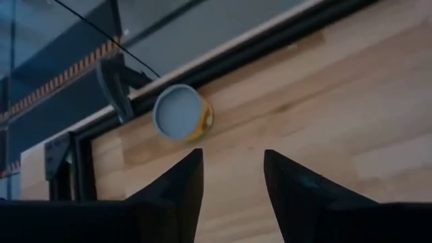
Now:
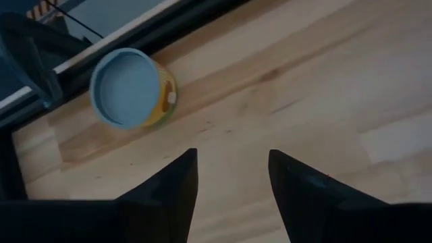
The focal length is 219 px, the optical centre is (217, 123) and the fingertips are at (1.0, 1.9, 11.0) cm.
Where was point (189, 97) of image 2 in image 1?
[222, 121]
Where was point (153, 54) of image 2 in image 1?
[198, 88]
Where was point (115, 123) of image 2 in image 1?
[167, 136]
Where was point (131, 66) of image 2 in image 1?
[183, 96]
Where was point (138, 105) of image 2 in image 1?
[185, 124]
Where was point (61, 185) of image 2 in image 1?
[120, 183]
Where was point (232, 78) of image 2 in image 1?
[254, 109]
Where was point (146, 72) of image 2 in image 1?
[193, 101]
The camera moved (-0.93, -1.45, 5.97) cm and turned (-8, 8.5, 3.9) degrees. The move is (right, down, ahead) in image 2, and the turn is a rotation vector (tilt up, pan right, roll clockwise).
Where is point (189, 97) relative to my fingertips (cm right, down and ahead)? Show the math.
Match in image 1: (222, 121)
Lens distortion: small
With the camera's turn undone = (222, 121) rotated by (8, -8.5, -3.9) degrees = (188, 91)
Parallax in y = 91 - 97 = -6 px, too small to triangulate
Depth by eye ≈ 19.0 cm
Right of the camera = (x - centre x) * depth / focal length = (189 - 217) * 19.0 / 219 = -2.4 cm
Down from the camera = (y - centre y) * depth / focal length = (97 - 123) * 19.0 / 219 = -2.3 cm
Offset = (right, down, depth) - fingertips = (-2.4, -2.3, 19.0) - (1.0, 1.9, 11.0) = (-3.4, -4.2, 8.0) cm
Between the fingers? no
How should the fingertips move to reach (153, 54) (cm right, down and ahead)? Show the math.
Match in image 1: (198, 88)
Lens distortion: small
With the camera's turn undone = (198, 88) rotated by (8, -8.5, -3.9) degrees = (160, 57)
Parallax in x = 160 - 153 = 7 px, too small to triangulate
Depth by eye ≈ 19.9 cm
Right of the camera = (x - centre x) * depth / focal length = (153 - 217) * 19.9 / 219 = -5.8 cm
Down from the camera = (y - centre y) * depth / focal length = (54 - 123) * 19.9 / 219 = -6.3 cm
Offset = (right, down, depth) - fingertips = (-5.8, -6.3, 19.9) - (1.0, 1.9, 11.0) = (-6.8, -8.2, 8.9) cm
Between the fingers? no
